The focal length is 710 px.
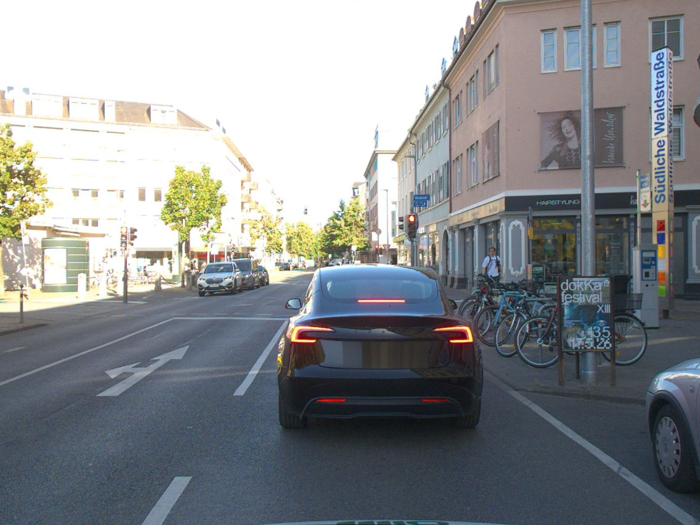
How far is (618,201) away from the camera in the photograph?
25950mm

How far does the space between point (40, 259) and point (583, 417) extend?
135 ft

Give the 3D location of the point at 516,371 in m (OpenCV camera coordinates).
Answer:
(2.26, 1.41, 9.61)

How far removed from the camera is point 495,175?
28900mm

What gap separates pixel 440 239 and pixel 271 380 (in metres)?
35.3

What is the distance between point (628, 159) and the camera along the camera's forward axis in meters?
25.9

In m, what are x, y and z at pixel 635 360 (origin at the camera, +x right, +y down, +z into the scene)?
(3.97, 1.30, 9.80)

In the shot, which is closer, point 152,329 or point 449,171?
point 152,329

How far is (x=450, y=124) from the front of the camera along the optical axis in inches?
1560

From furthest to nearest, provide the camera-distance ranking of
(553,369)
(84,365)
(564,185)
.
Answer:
(564,185) → (84,365) → (553,369)

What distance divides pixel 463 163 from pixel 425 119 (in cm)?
1396

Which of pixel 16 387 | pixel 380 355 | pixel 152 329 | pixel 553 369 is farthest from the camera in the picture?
pixel 152 329

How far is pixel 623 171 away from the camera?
26.0 m

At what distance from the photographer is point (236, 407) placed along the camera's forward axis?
7.43m

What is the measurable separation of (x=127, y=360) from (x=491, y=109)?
73.5 ft

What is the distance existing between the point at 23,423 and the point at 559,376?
616 centimetres

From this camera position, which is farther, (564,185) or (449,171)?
(449,171)

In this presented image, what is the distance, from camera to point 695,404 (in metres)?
4.60

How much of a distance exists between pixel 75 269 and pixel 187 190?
9.16 meters

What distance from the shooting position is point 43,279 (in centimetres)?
3648

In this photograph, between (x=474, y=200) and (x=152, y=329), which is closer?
(x=152, y=329)

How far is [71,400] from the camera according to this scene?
25.6ft

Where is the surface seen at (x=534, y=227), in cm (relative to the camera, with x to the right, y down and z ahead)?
(715, -130, 2735)
